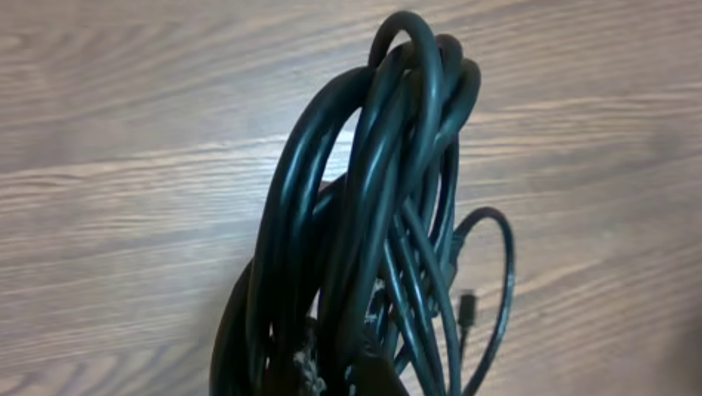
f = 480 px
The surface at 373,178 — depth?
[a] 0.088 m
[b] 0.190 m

a

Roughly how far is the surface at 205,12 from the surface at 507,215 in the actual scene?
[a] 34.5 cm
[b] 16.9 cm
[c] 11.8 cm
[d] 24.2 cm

a

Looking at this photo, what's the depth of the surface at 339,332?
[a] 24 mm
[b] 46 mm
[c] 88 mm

c

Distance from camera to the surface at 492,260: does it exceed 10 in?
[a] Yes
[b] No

a

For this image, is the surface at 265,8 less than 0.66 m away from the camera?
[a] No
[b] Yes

b

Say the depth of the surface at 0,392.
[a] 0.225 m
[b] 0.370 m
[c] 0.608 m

b

